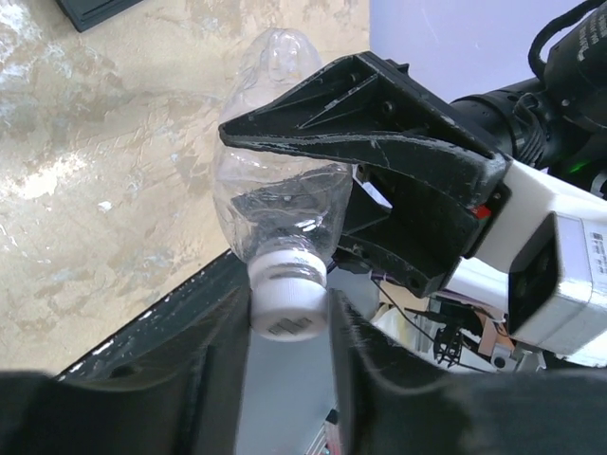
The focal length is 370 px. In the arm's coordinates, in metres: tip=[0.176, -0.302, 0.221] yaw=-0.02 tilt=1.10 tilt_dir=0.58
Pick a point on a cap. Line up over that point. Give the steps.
Cap: at (287, 305)
Going straight down, the gripper lands at: (289, 291)
Offset right in the image ≈ -0.016 m
Offset up in the image ≈ 0.005 m (measured parallel to the ground, though from here the point appears below the landing spot)
Image right, in the arm's axes = (cos(yaw), sin(yaw)) = (cos(-0.02), sin(-0.02)) = (1.000, -0.020)
Image up, in the arm's axes = (-sin(yaw), cos(yaw)) = (0.020, 1.000)
Move = offset right × image right + offset up × image up = -0.016 × (1.000, -0.020) + 0.005 × (0.020, 1.000) = (-0.016, 0.005) m
New position = tip + move = (0.176, -0.302) + (-0.016, 0.005) = (0.160, -0.297) m
Length of the move = √((-0.016)² + 0.005²) = 0.017 m
Lined up to begin with (within 0.02 m)? 0.017 < 0.02, so yes
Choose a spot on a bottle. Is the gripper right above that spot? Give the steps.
Bottle: at (281, 204)
Going straight down, the gripper lands at: (289, 291)
Offset right in the image ≈ 0.015 m (measured parallel to the ground, though from here the point appears left of the landing spot)
Offset up in the image ≈ 0.030 m
Image right, in the arm's axes = (cos(yaw), sin(yaw)) = (cos(-0.02), sin(-0.02)) = (1.000, -0.020)
Image up, in the arm's axes = (-sin(yaw), cos(yaw)) = (0.020, 1.000)
Move = offset right × image right + offset up × image up = 0.015 × (1.000, -0.020) + 0.030 × (0.020, 1.000) = (0.016, 0.030) m
New position = tip + move = (0.176, -0.302) + (0.016, 0.030) = (0.192, -0.272) m
Length of the move = √(0.016² + 0.030²) = 0.034 m
Lined up (within 0.02 m)? 0.034 ≥ 0.02, so no
